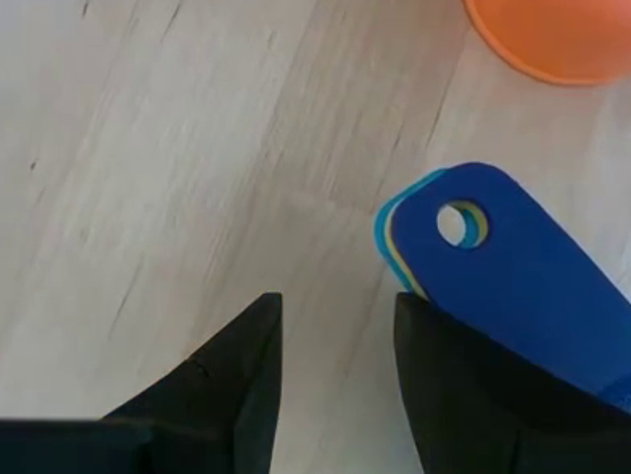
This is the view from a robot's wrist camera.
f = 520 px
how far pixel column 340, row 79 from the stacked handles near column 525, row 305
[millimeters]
83 mm

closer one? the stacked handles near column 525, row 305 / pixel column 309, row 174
the stacked handles near column 525, row 305

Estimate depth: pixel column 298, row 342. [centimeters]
14.9 cm

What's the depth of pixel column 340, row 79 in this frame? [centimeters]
15.1 cm

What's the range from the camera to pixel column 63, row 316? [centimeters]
13.8 cm

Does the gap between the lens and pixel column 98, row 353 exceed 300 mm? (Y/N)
N

